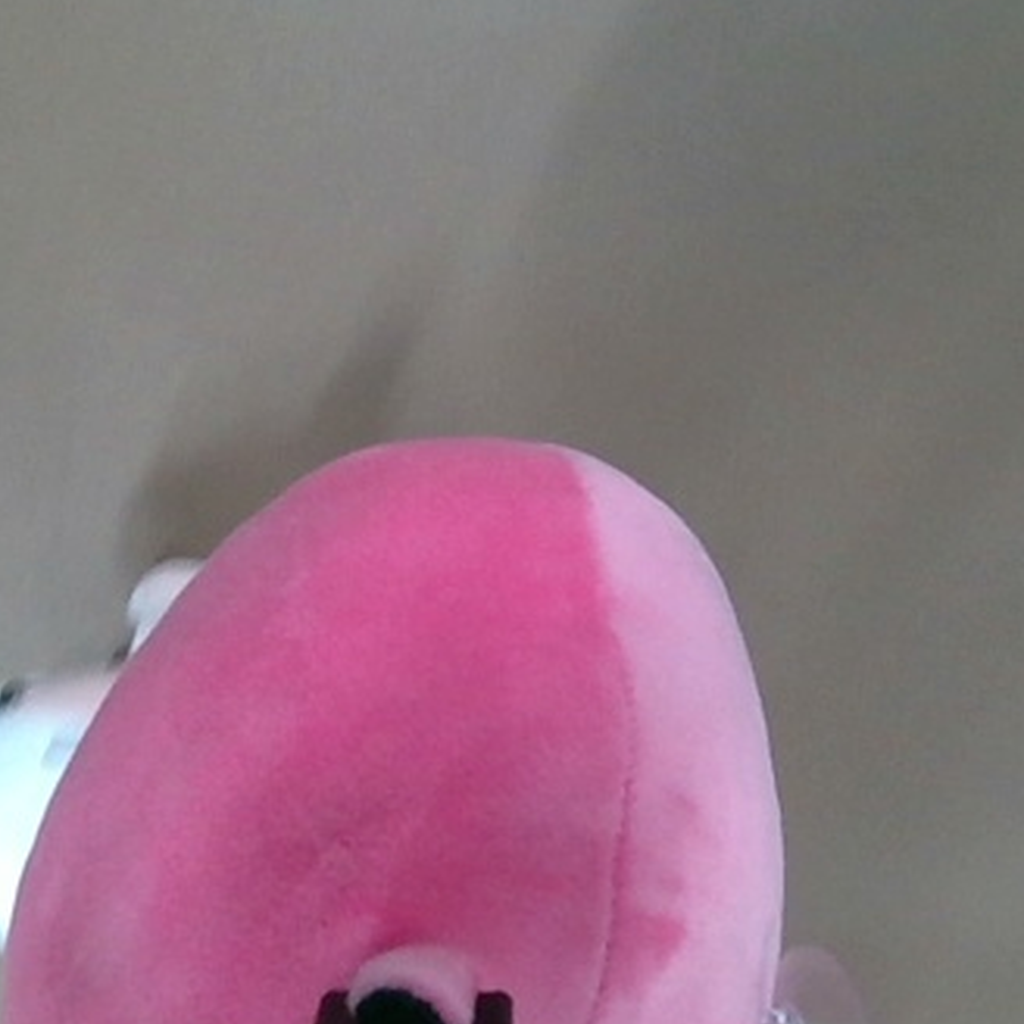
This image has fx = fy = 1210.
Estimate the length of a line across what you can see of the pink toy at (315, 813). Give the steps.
Real size ≈ 12.0 cm
Opposite edges: (45, 820), (775, 802)
Size in the image = √((775 − 45)² + (820 − 802)²) = 730 px
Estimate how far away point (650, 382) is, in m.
0.481
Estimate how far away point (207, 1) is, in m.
0.424
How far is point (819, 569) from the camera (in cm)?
51.4
